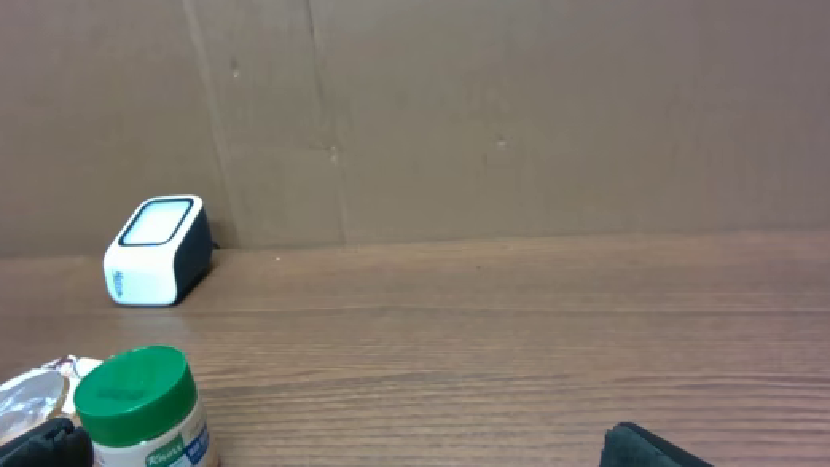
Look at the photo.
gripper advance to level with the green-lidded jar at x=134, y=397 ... 15.8 cm
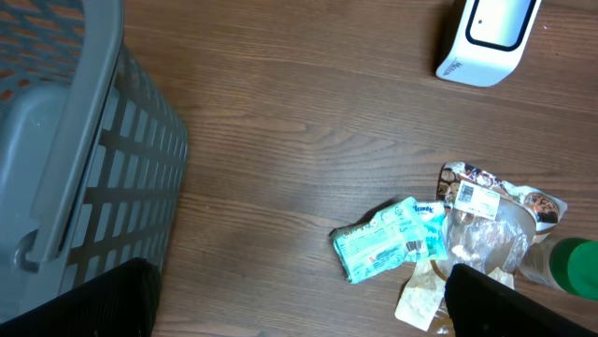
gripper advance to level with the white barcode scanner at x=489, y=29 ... 34.4 cm
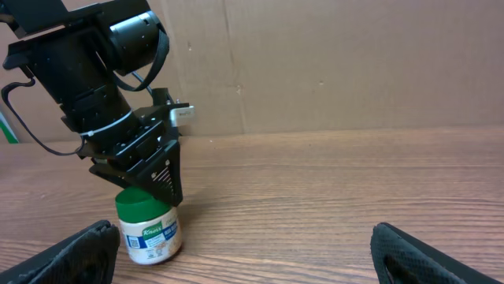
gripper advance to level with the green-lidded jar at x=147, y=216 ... 15.1 cm
